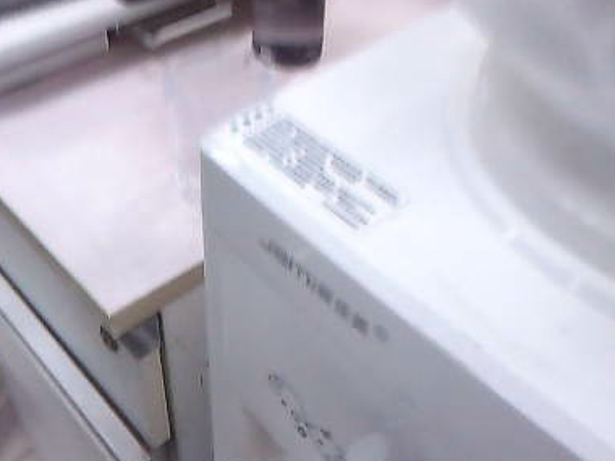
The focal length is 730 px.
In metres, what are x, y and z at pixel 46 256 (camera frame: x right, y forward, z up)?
(-0.195, 0.549, -0.019)

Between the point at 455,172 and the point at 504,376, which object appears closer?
the point at 504,376

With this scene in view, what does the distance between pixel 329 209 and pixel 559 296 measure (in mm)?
84

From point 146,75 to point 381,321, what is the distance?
1.689 ft

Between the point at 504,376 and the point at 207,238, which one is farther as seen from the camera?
the point at 207,238

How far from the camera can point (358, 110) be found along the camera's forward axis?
0.308 meters

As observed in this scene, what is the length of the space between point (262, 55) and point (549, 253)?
524 mm

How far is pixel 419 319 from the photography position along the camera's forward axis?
239 mm

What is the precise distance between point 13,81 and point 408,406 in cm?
53.7

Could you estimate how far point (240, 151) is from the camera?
0.291 meters

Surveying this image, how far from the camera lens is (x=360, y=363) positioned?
273 millimetres

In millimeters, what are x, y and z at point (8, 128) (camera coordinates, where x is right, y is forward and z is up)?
(-258, 634, 88)

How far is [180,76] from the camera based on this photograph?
0.702m

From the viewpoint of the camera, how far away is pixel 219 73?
70.7 centimetres

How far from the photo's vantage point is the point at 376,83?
0.323m

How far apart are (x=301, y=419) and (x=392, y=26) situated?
55.6 centimetres

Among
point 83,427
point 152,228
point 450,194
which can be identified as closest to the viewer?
point 450,194

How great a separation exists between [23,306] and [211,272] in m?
0.469

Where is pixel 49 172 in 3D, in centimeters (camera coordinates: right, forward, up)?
(-21.0, 59.6, 4.7)

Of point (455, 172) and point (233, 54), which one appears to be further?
point (233, 54)

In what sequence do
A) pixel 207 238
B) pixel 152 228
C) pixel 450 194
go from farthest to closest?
pixel 152 228 → pixel 207 238 → pixel 450 194

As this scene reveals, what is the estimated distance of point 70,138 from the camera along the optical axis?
2.060 feet

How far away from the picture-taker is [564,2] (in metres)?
0.184
